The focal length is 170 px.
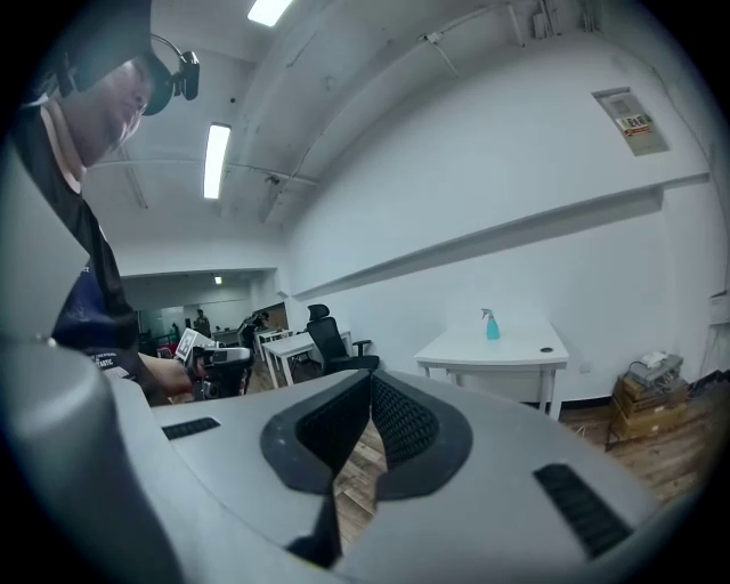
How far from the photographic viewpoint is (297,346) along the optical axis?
1.82 metres

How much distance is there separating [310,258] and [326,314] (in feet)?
3.42

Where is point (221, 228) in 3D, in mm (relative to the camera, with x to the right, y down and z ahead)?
(-2823, -1080, 2557)

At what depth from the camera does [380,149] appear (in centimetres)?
150.1

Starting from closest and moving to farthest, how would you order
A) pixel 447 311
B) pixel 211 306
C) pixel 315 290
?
1. pixel 447 311
2. pixel 315 290
3. pixel 211 306

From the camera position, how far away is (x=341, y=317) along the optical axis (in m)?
2.41

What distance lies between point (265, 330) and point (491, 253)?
195.12 inches

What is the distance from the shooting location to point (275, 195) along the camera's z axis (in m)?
2.49

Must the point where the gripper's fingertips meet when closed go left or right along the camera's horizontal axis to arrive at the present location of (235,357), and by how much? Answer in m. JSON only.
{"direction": "left", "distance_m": 0.247}

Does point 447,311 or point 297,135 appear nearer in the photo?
point 447,311

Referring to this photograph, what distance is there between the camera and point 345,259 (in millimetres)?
2000

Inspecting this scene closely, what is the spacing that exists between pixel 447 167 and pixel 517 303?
113.5cm

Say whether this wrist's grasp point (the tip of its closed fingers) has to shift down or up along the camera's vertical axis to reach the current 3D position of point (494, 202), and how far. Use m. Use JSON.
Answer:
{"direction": "up", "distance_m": 0.600}

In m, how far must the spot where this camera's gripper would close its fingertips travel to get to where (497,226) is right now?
1.26

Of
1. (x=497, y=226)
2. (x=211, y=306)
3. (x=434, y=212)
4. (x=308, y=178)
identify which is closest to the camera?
(x=497, y=226)

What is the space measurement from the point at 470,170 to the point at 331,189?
5.692 ft

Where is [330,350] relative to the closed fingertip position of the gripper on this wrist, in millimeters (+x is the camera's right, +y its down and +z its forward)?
(-441, 651, 1667)

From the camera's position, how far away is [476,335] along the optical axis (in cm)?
106.3

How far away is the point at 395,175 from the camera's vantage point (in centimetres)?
142.7

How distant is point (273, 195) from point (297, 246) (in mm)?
999

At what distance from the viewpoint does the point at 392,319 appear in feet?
5.87

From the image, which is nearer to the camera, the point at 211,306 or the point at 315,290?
the point at 315,290

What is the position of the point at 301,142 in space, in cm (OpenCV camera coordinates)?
(-90.5, -186.5, 175.5)

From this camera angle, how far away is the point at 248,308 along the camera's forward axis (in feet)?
16.62

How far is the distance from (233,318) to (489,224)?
21.686 ft

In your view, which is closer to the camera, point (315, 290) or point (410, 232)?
point (410, 232)

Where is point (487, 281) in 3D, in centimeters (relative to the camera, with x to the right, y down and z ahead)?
(86.2, -3.5, 114.1)
